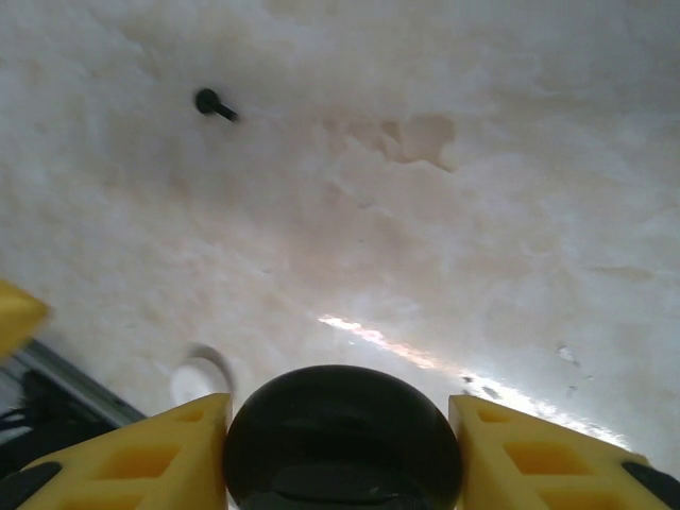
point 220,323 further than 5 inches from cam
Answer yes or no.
Yes.
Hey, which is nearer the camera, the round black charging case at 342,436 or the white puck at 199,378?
The round black charging case.
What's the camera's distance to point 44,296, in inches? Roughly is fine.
16 inches.
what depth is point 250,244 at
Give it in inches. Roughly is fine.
11 inches.
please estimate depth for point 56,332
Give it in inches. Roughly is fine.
16 inches.
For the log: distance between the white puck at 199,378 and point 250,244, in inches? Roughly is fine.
4 inches.
